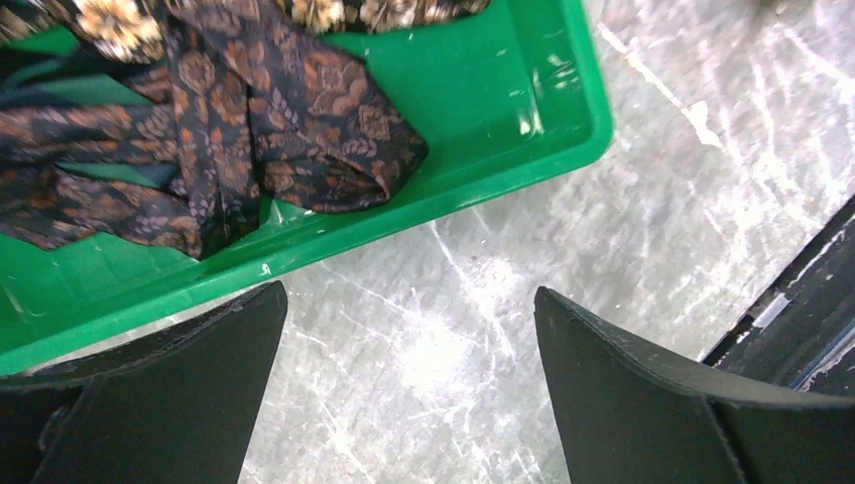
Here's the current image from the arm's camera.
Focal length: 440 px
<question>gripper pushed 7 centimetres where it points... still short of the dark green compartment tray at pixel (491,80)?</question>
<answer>yes</answer>
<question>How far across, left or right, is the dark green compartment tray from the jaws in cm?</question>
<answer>4.4 centimetres right</answer>
